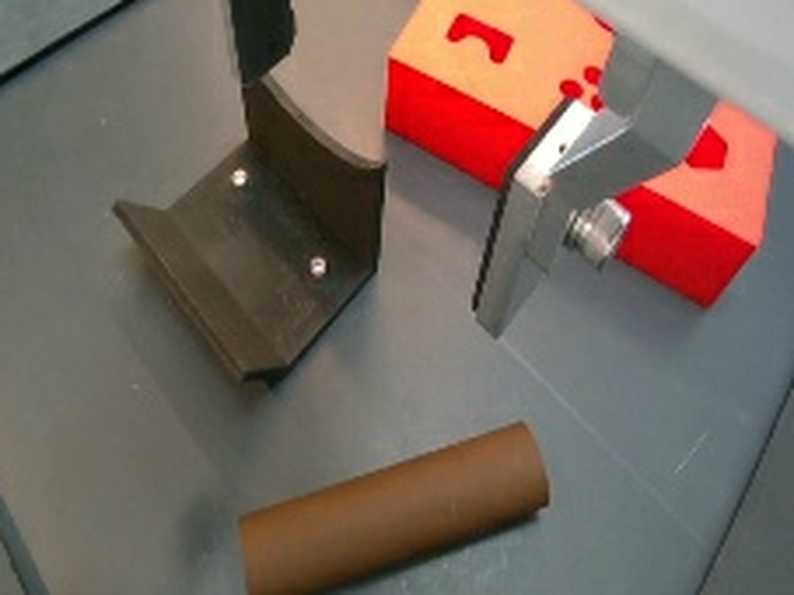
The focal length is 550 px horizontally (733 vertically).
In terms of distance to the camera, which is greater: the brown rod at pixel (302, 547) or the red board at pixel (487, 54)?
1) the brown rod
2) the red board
2

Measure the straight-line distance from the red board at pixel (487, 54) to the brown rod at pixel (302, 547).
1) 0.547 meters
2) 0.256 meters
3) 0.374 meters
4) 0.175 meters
2

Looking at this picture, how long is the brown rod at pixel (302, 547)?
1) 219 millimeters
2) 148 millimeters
2

